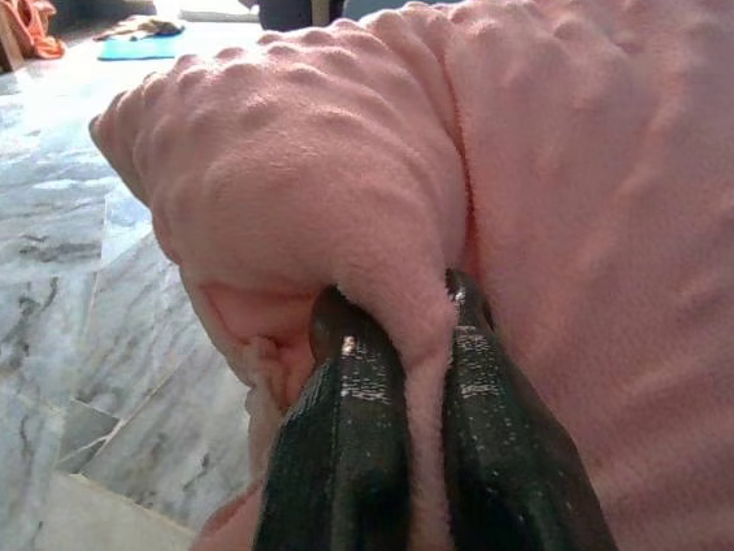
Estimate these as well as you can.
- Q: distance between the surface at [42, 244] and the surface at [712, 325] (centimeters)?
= 136.8
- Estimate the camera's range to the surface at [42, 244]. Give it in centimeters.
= 120.1
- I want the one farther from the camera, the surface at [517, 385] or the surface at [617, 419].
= surface at [617, 419]
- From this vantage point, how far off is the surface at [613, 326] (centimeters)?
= 9.8
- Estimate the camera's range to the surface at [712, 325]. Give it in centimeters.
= 9.7
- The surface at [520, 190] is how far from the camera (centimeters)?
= 11.4
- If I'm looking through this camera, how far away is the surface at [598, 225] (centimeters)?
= 10.9
